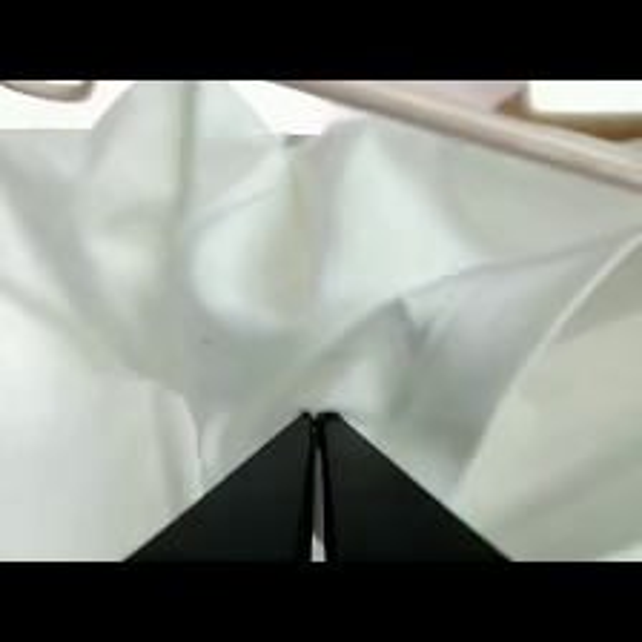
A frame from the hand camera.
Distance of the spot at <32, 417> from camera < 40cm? yes
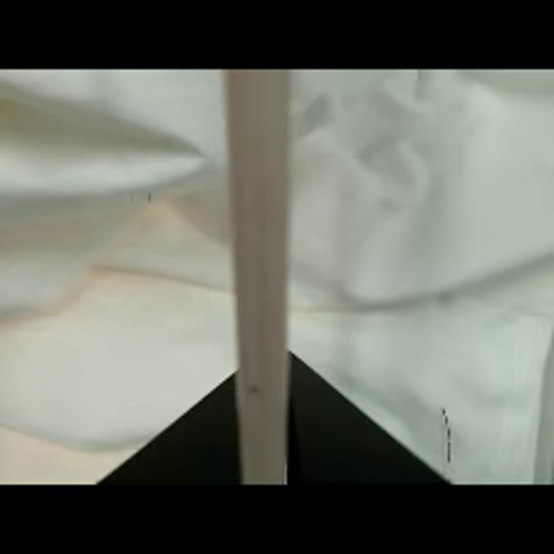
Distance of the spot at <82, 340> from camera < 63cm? yes
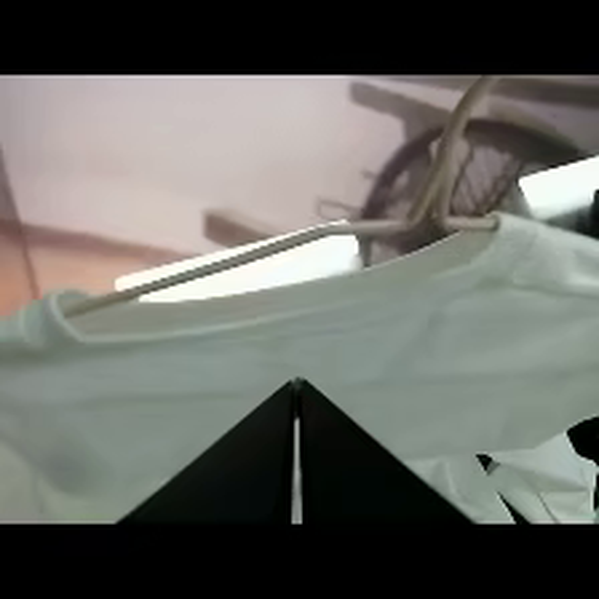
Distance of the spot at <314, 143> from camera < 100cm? yes
